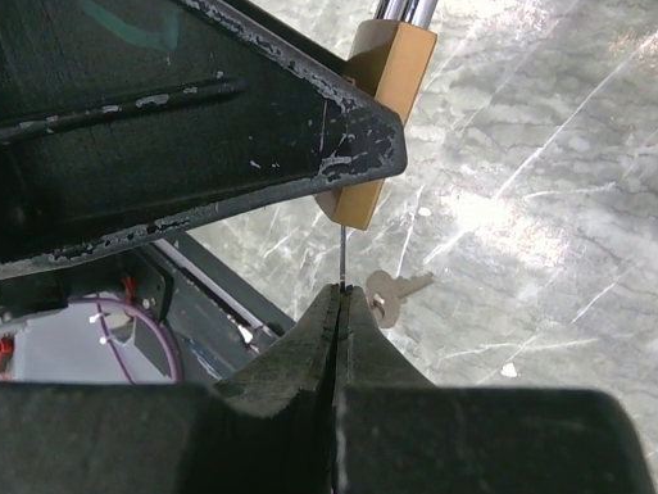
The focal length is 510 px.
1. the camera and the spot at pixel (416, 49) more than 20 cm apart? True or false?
false
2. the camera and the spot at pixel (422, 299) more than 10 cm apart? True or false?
true
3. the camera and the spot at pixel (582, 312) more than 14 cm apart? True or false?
true
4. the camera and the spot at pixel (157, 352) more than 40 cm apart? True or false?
true
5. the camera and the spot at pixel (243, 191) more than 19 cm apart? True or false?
false
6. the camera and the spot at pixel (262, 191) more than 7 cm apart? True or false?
true
